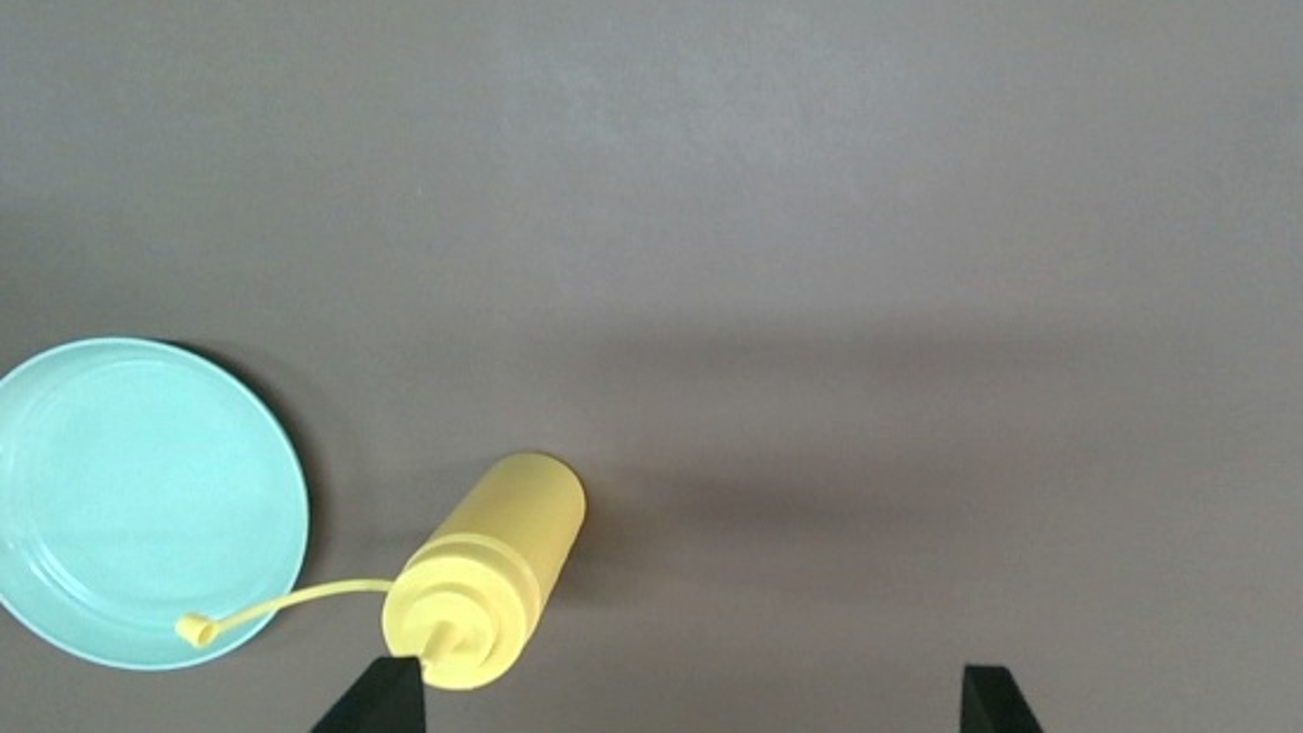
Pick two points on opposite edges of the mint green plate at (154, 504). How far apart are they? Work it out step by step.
Actual size ≈ 19.8 cm
Opposite edges: (154, 341), (154, 667)
Size in the image = 667 - 341 = 326 px
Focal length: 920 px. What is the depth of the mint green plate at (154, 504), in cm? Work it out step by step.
Depth = focal length * actual size / size in the image = 920 * 19.8 / 326 = 55.9 cm
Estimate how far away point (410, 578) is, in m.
0.39
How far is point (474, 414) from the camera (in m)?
0.54
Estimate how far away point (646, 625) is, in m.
0.56
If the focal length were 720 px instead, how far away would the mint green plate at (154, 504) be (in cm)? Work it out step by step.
Depth = focal length * actual size / size in the image = 720 * 19.8 / 326 = 43.7 cm
